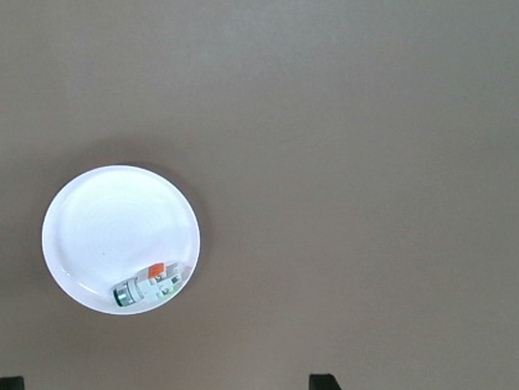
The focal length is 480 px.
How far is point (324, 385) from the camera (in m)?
0.136
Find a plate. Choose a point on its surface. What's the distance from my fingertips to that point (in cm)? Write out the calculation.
Where the fingertips would meet: at (167, 383), depth ≈ 16.4 cm
Plate: at (117, 221), depth ≈ 57.2 cm
Forward = object depth − fingertip depth = 57.2 − 16.4 = 40.8 cm
Right of the fingertips ≈ -8.6 cm
Down from the fingertips ≈ -4.4 cm
Straight-line distance = √(forward² + right² + down²) = √(40.8² + (-8.6)² + (-4.4)²) = 41.9 cm
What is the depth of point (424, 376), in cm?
64.6
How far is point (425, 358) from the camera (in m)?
0.639
